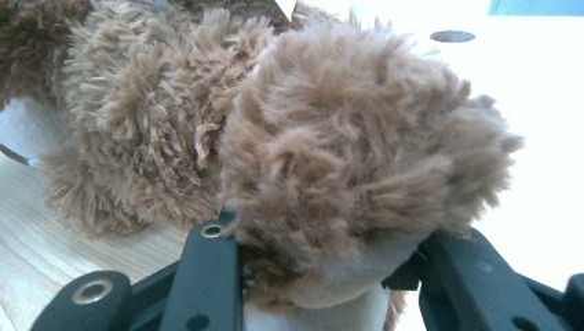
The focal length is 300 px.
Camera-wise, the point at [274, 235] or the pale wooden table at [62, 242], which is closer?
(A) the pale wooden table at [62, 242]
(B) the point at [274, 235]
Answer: (B) the point at [274, 235]
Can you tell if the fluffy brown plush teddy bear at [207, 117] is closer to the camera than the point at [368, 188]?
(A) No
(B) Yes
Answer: (A) No
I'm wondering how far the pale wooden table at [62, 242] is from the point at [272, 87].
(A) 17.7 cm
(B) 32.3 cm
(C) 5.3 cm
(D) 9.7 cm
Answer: (A) 17.7 cm
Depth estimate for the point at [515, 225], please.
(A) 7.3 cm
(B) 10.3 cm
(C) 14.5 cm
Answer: (C) 14.5 cm
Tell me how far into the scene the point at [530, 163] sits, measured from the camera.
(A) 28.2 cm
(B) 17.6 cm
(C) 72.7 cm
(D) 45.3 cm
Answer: (B) 17.6 cm
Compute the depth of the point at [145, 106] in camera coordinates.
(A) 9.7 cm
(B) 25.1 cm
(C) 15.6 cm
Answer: (A) 9.7 cm
